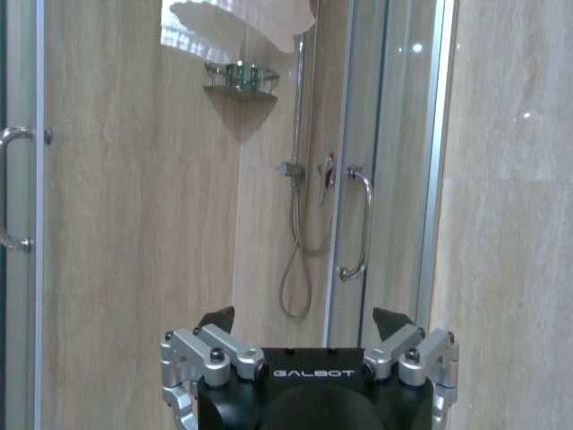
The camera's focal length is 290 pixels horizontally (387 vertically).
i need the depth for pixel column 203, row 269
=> That's 1252 millimeters.
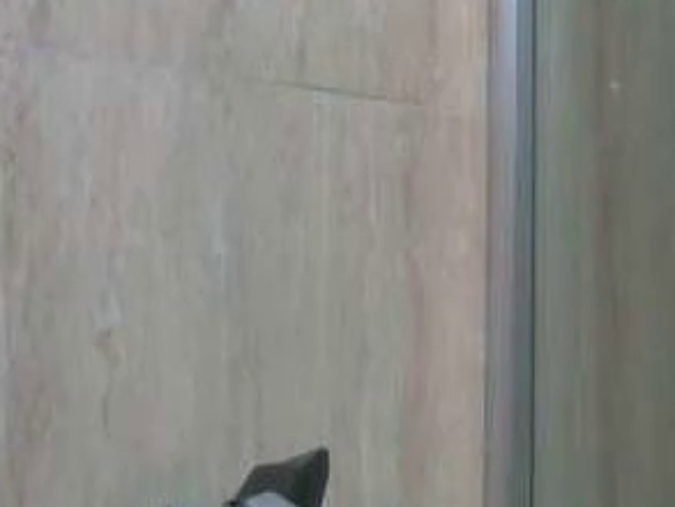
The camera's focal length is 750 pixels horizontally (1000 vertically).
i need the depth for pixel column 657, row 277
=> That's 565 millimeters.
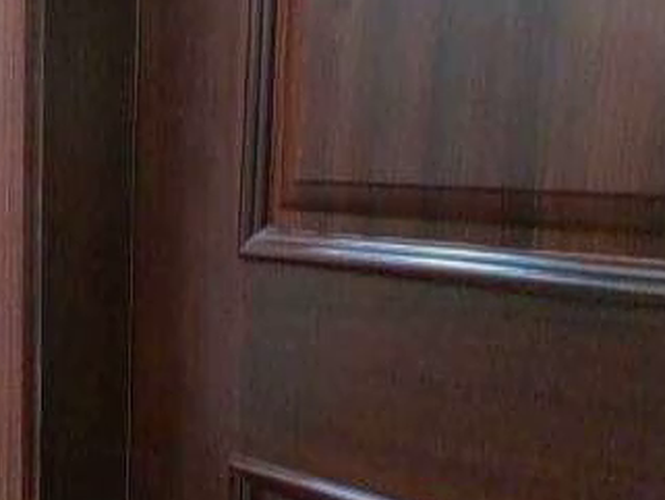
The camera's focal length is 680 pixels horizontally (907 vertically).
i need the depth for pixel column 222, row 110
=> That's 536 millimeters.
